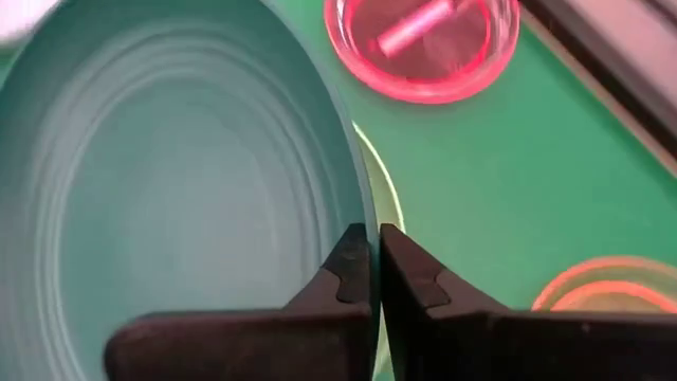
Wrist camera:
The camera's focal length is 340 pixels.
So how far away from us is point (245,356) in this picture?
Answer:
Close to 0.036 metres.
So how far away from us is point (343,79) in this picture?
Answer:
Close to 0.281 metres.
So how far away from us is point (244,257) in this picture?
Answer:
Close to 0.132 metres.
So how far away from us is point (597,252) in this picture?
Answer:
Close to 0.246 metres.
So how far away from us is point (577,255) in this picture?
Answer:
Close to 0.246 metres.
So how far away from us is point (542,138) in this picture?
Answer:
Close to 0.267 metres.
